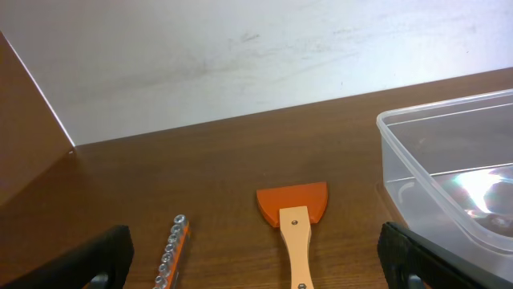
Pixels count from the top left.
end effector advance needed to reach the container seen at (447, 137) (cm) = 20.7
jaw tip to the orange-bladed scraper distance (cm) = 24.3
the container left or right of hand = right
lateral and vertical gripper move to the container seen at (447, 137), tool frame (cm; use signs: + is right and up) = 22.5, -5.4
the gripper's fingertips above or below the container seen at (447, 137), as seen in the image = below
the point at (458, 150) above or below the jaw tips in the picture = above
